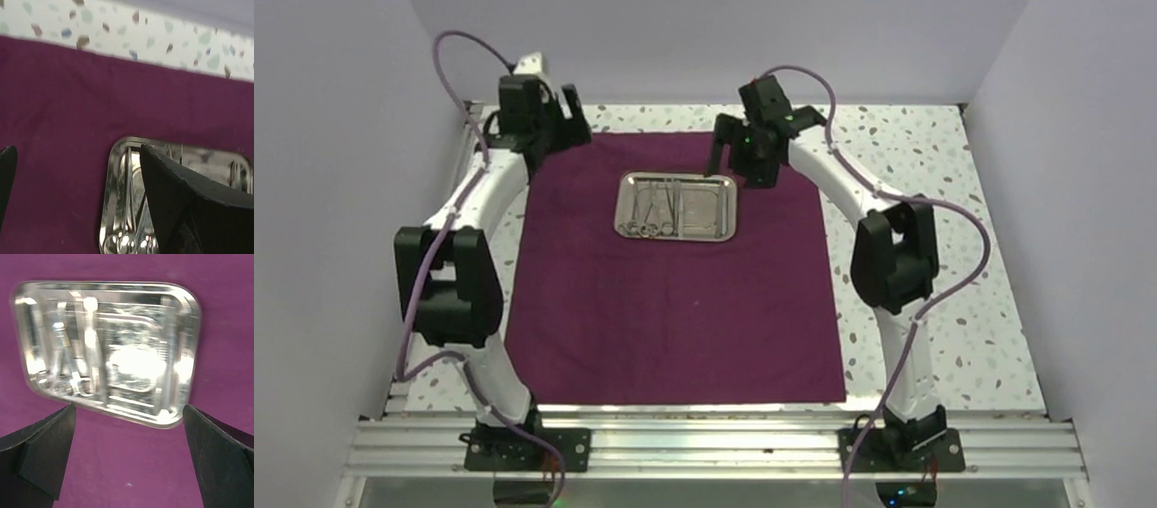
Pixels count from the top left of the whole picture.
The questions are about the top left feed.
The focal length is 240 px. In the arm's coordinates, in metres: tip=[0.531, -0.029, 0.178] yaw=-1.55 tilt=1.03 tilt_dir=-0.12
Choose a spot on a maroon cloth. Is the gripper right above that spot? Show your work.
Maroon cloth: pixel (76, 94)
Going straight down, the gripper lands at: (52, 149)
Gap right in the image: about 0.029 m
Gap up in the image: about 0.073 m
Image right, in the arm's axes = (cos(yaw), sin(yaw)) = (cos(-1.55), sin(-1.55)) = (0.021, -1.000)
Image up, in the arm's axes = (-sin(yaw), cos(yaw)) = (1.000, 0.021)
Move = gap right * image right + gap up * image up = 0.029 * (0.021, -1.000) + 0.073 * (1.000, 0.021) = (0.074, -0.027) m
Target = tip + move = (0.531, -0.029) + (0.074, -0.027) = (0.605, -0.056) m
Length of the move = sqrt(0.074^2 + (-0.027)^2) = 0.079 m
Lined up (within 0.02 m)? 0.079 >= 0.02, so no
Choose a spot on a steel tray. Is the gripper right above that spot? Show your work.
Steel tray: pixel (107, 205)
Going straight down, the gripper lands at: (52, 149)
Gap right in the image: about 0.075 m
Gap up in the image: about -0.073 m
Image right, in the arm's axes = (cos(yaw), sin(yaw)) = (cos(-1.55), sin(-1.55)) = (0.021, -1.000)
Image up, in the arm's axes = (-sin(yaw), cos(yaw)) = (1.000, 0.021)
Move = gap right * image right + gap up * image up = 0.075 * (0.021, -1.000) + (-0.073) * (1.000, 0.021) = (-0.071, -0.077) m
Target = tip + move = (0.531, -0.029) + (-0.071, -0.077) = (0.460, -0.106) m
Length of the move = sqrt((-0.071)^2 + (-0.077)^2) = 0.105 m
Lined up (within 0.02 m)? 0.105 >= 0.02, so no
